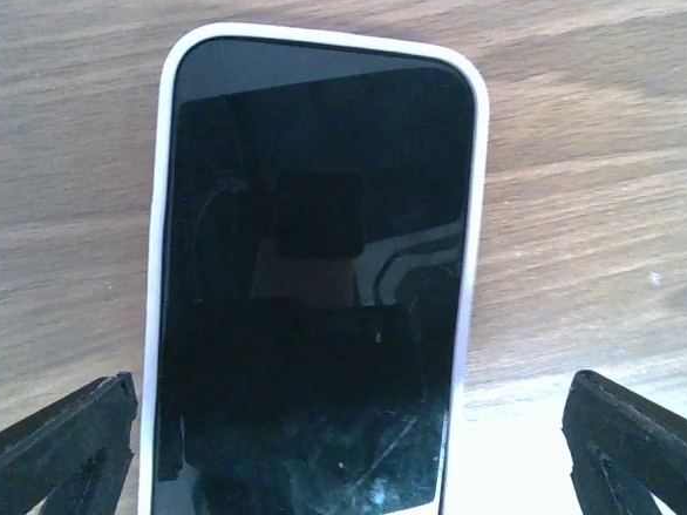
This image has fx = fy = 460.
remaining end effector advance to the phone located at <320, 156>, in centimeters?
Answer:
3.3 centimeters.
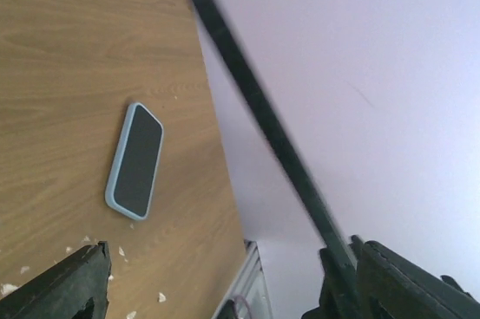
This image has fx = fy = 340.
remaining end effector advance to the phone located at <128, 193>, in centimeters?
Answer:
28.3 centimeters.
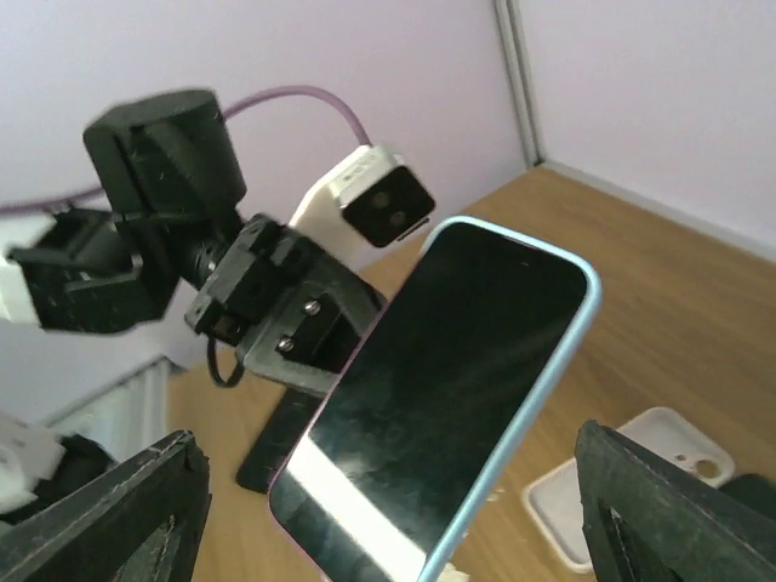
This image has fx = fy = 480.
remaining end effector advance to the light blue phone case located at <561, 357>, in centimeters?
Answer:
6.4 centimeters.
